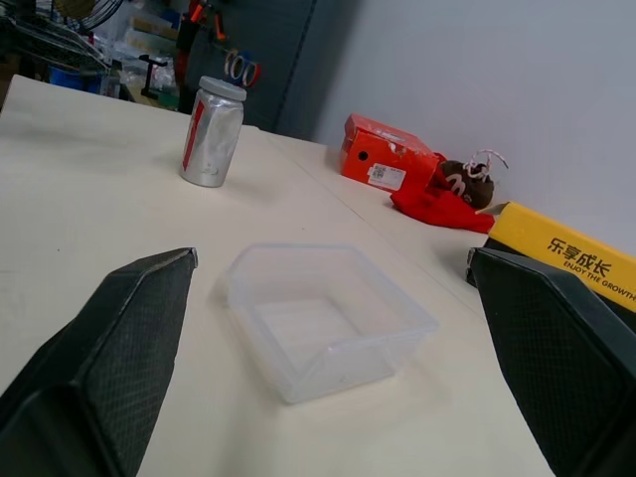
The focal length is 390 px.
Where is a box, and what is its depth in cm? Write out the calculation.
Position in the image: (385, 158)
Edge pixels: (344, 143), (432, 174)
Size in pixels = √((432 - 344)² + (174 - 143)²) = 93 px
Real size ≈ 16.9 cm
Distance from the camera = focal length · real size / size in pixels = 390 · 16.9 / 93 = 70.9 cm
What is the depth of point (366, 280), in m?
0.315
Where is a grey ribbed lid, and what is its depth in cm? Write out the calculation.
Position in the image: (217, 86)
Edge pixels: (199, 81), (245, 96)
Size in pixels = √((245 - 199)² + (96 - 81)²) = 48 px
Real size ≈ 5.0 cm
Distance from the camera = focal length · real size / size in pixels = 390 · 5.0 / 48 = 40.6 cm
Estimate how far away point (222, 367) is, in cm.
22.2
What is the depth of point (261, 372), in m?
0.230
